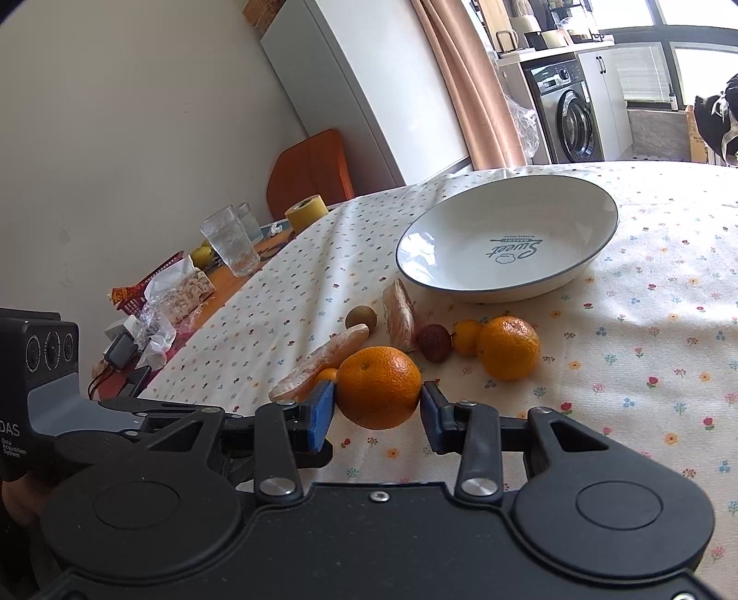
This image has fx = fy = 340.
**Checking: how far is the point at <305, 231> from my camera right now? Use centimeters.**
Maybe 59.6 cm.

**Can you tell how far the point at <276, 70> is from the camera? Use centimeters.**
It's 119.5 cm away.

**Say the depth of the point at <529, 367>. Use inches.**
Around 7.2 in.

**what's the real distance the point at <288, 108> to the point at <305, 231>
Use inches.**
approx 41.8 in

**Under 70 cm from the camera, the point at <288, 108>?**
no

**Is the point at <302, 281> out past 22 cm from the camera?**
yes

